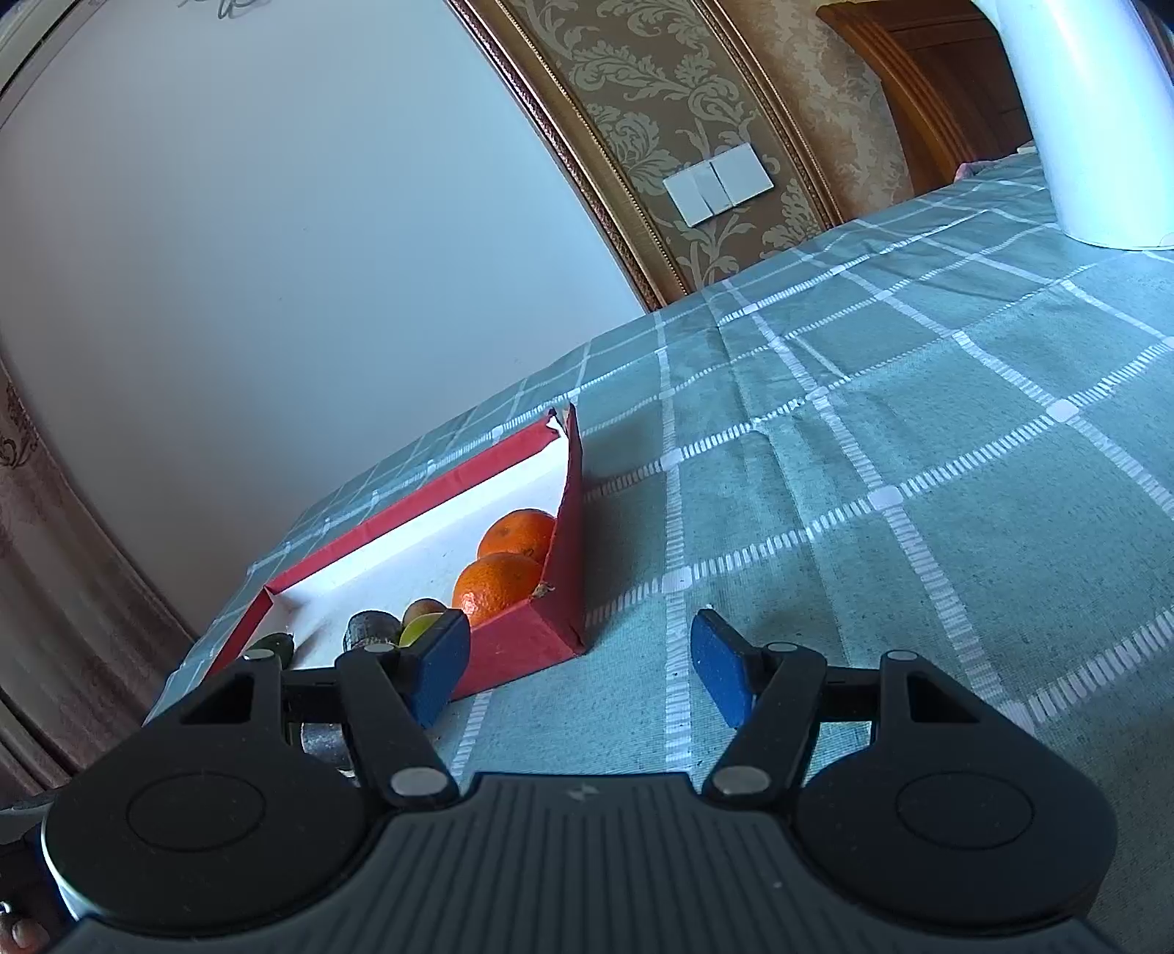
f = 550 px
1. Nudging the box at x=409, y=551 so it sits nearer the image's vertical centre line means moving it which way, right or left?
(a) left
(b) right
(b)
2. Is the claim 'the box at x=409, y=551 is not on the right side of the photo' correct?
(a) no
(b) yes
(b)
